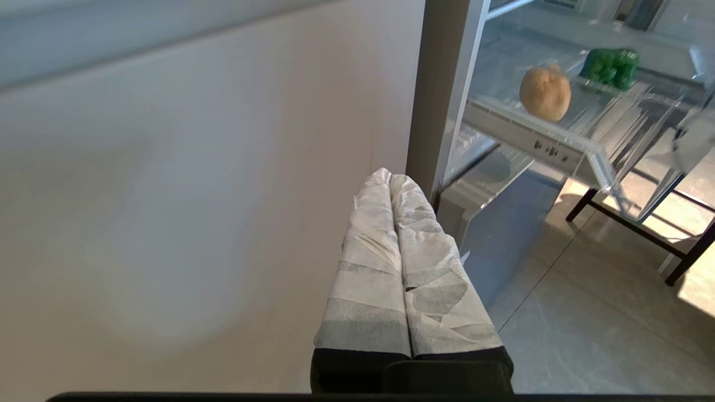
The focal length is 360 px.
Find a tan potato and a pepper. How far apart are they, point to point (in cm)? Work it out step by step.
Tan potato: at (544, 91), depth ≈ 54.6 cm
Pepper: at (609, 68), depth ≈ 58.5 cm
Gap across the image ≈ 13.6 cm
Depth gap = 58.5 - 54.6 = 3.9 cm
Distance = √(gap across the image² + depth gap²) = √(13.6² + 3.9²) = 14.1 cm
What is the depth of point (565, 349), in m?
1.170
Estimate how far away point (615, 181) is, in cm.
43.0
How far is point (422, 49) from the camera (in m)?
0.417
